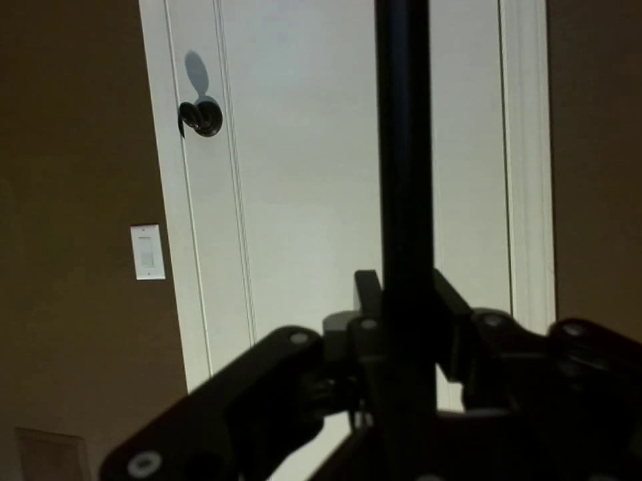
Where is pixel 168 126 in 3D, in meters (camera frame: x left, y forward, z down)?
(0.304, 0.976, -0.228)

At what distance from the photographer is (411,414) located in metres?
0.086

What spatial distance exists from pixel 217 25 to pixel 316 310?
0.564 metres

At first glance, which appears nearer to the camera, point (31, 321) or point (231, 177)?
point (231, 177)

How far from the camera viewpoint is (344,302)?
90.1 cm

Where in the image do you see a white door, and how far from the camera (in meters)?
(309, 168), 0.889 meters

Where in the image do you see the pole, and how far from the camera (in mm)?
[405, 147], 125 mm

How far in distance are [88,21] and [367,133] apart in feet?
2.116

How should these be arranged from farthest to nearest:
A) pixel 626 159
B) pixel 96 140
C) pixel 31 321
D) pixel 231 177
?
pixel 31 321
pixel 96 140
pixel 231 177
pixel 626 159

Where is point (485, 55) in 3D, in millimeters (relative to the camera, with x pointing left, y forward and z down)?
(-252, 760, -284)

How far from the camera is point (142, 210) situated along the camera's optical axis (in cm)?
103.0

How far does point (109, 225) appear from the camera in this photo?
106.7cm

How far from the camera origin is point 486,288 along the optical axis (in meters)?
0.796

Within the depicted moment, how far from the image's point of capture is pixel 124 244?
41.69 inches

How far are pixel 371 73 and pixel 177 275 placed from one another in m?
0.554

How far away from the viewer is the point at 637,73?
0.708 meters

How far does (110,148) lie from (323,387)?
1047 mm

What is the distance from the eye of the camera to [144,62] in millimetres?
981

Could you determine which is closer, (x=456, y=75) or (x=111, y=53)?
(x=456, y=75)
